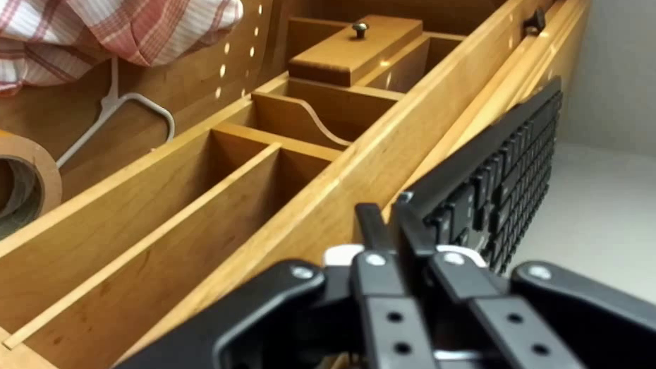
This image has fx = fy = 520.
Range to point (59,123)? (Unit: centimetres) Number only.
52.8
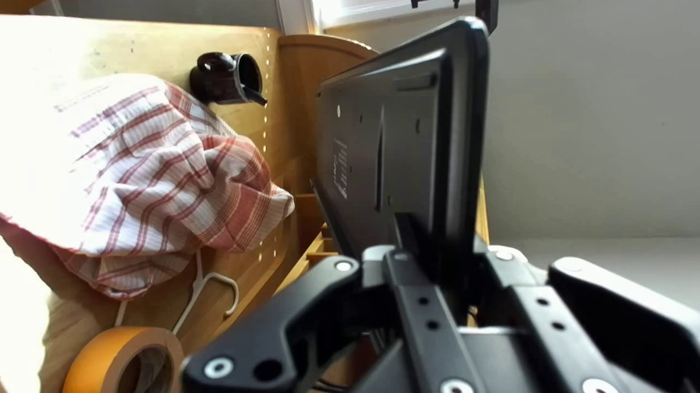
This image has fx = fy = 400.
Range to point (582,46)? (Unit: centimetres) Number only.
82.9
